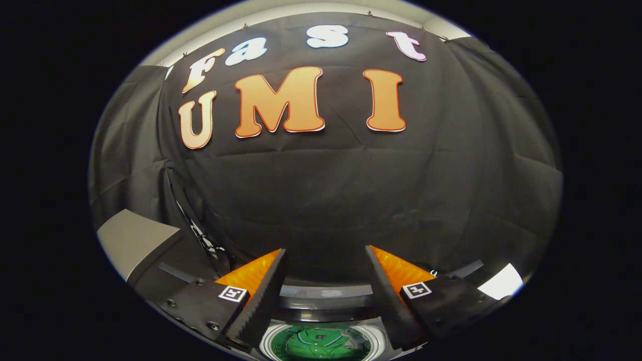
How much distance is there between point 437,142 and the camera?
0.552m

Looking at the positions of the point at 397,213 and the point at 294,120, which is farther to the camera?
the point at 397,213

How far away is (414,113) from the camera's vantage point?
52.4 centimetres

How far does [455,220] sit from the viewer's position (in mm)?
641

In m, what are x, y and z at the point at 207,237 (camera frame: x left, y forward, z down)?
(0.851, 0.920, 0.418)

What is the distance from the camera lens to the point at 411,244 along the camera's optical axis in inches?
28.67

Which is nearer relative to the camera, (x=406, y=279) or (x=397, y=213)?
(x=406, y=279)

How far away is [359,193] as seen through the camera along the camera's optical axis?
0.644 metres

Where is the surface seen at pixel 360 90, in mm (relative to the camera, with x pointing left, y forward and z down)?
(-135, 512, -423)

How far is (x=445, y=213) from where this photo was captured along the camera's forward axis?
2.104 ft

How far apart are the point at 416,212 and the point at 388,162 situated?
30.5 centimetres

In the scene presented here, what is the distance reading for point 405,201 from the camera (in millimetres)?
649

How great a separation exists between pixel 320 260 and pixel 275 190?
49.5 cm

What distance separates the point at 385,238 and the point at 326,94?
767 millimetres

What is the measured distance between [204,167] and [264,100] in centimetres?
49.9

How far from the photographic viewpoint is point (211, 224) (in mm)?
896

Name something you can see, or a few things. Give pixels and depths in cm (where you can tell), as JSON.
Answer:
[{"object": "black cloth wall", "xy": [326, 190], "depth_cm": 65.3}, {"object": "washing machine", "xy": [275, 337]}]
